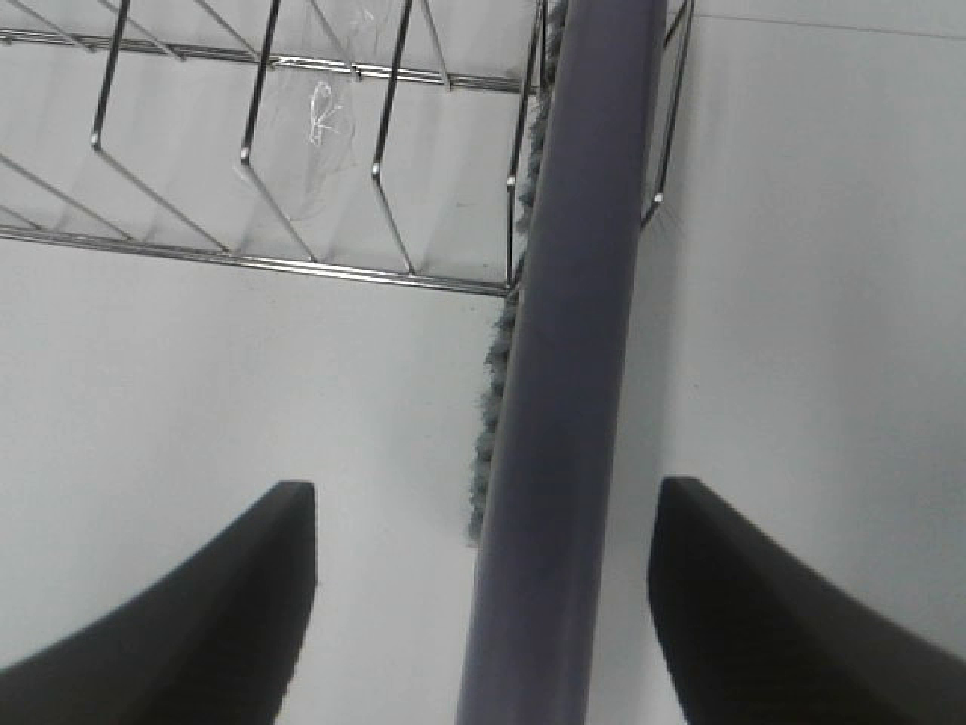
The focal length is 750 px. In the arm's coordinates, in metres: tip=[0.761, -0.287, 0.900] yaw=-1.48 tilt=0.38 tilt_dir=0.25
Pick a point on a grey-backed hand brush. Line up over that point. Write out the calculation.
Grey-backed hand brush: pixel (574, 302)
Spot straight below the gripper: (502, 422)
Gap right in the image ≈ 0.021 m
Gap up in the image ≈ 0.041 m
Image right, in the arm's axes = (cos(yaw), sin(yaw)) = (cos(-1.48), sin(-1.48)) = (0.091, -0.996)
Image up, in the arm's axes = (-sin(yaw), cos(yaw)) = (0.996, 0.091)
Move = gap right × image right + gap up × image up = 0.021 × (0.091, -0.996) + 0.041 × (0.996, 0.091) = (0.043, -0.017) m
Goal = tip + move = (0.761, -0.287) + (0.043, -0.017) = (0.804, -0.304) m
Distance to move = √(0.043² + (-0.017)²) = 0.046 m
Lined up before moving (within 0.02 m)? 0.046 ≥ 0.02, so no
